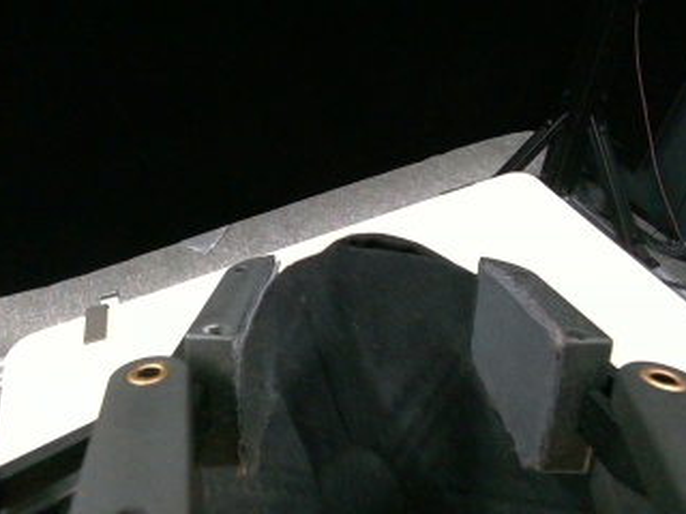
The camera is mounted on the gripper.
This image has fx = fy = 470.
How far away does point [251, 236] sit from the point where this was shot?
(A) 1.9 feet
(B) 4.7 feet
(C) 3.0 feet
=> B
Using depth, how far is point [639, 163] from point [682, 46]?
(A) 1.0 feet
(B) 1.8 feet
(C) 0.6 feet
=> A
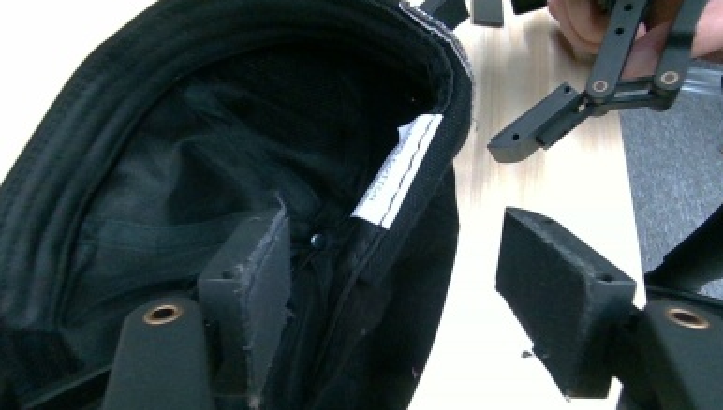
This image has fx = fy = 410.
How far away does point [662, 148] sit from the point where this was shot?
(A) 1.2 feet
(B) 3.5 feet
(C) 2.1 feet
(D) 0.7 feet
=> B
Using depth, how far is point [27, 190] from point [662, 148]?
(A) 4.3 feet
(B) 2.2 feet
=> A
